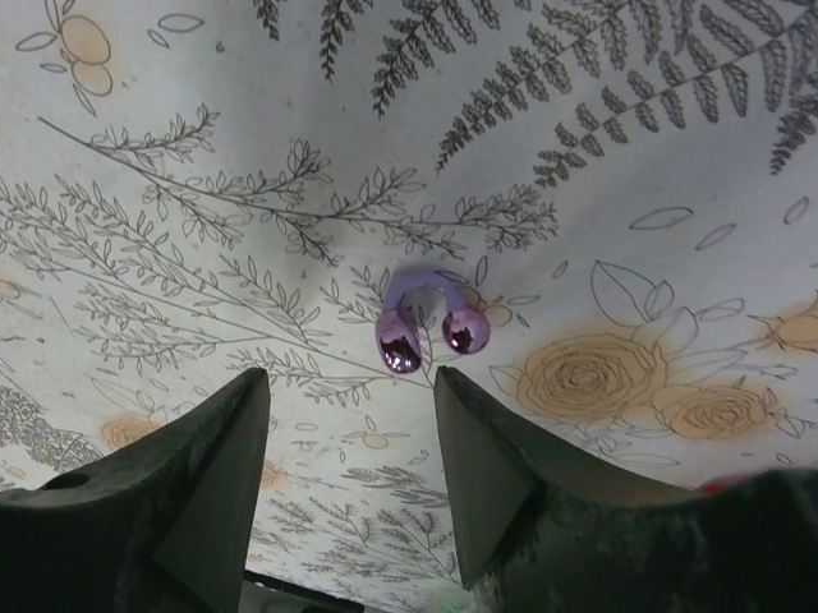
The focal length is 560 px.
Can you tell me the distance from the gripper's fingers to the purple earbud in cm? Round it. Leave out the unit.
3
